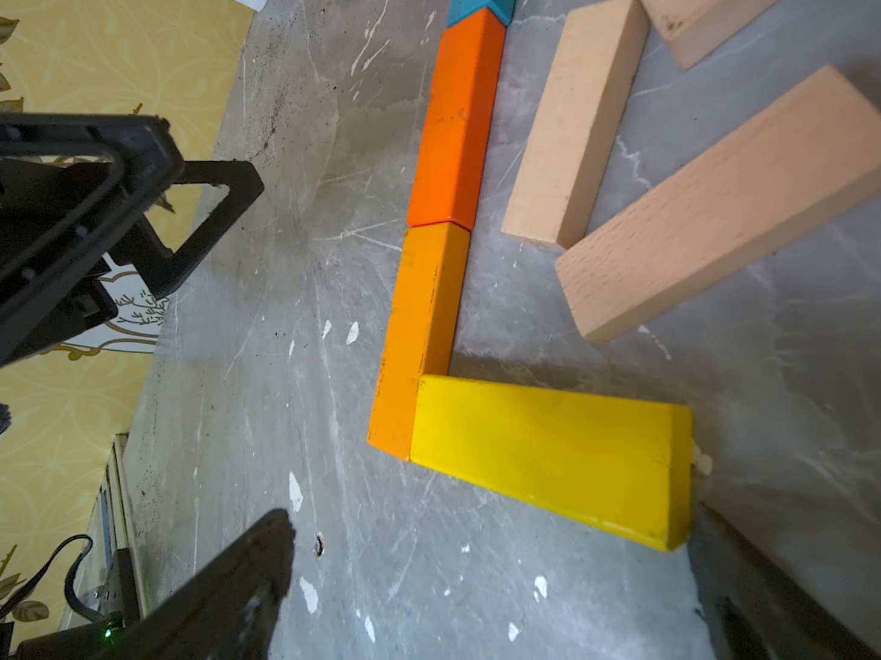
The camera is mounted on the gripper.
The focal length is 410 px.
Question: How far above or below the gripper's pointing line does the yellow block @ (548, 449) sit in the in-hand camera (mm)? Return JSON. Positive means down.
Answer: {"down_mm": -3}

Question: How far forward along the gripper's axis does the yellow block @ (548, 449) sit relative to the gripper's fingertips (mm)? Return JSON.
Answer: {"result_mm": 22}

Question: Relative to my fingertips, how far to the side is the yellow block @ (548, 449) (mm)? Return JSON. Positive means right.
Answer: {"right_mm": 18}

